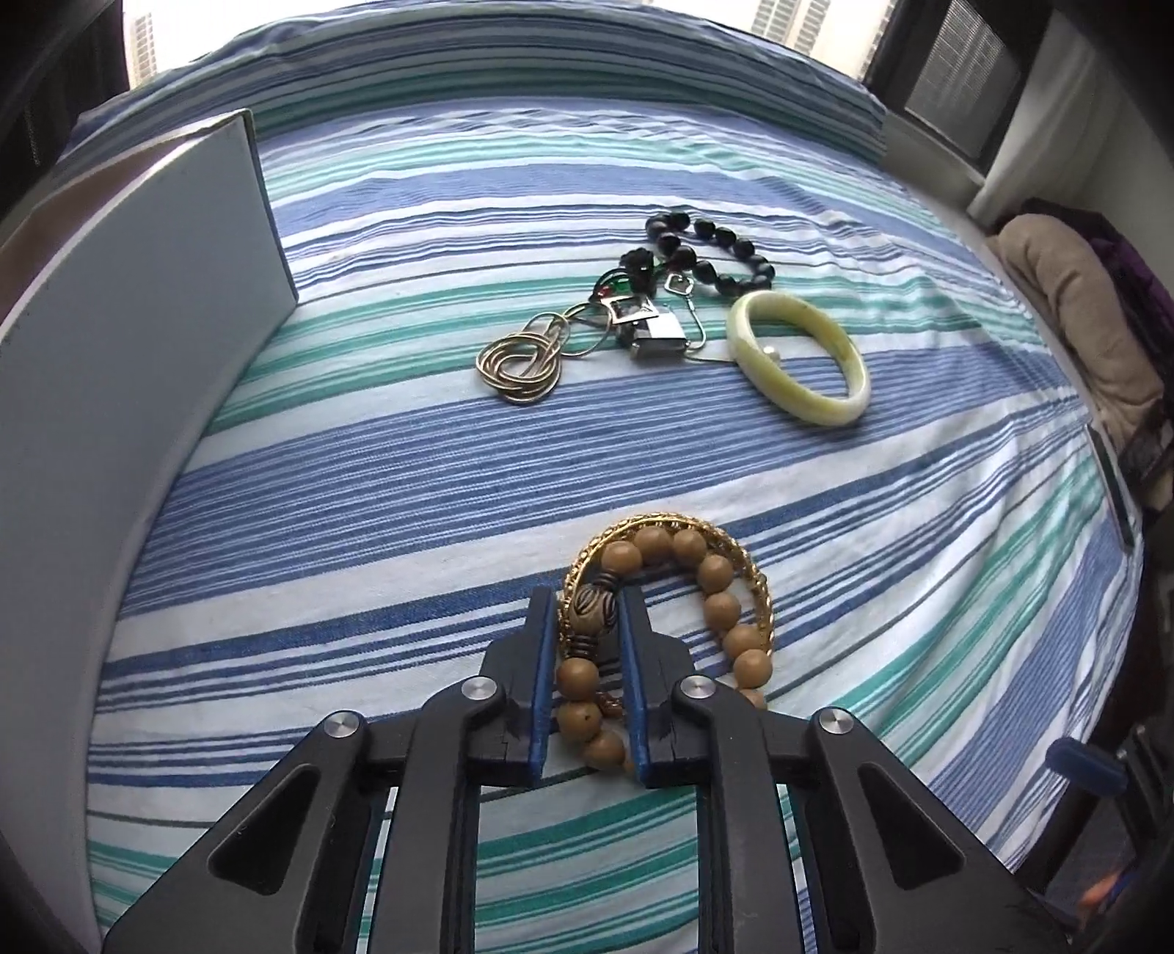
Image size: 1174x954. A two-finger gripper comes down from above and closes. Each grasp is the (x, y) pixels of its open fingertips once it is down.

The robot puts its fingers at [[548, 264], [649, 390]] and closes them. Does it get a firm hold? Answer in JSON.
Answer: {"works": false, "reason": "slips"}

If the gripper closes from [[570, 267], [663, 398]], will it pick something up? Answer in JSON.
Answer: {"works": false, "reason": "slips"}

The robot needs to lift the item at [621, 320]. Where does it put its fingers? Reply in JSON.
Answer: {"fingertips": [[593, 256], [682, 380]]}

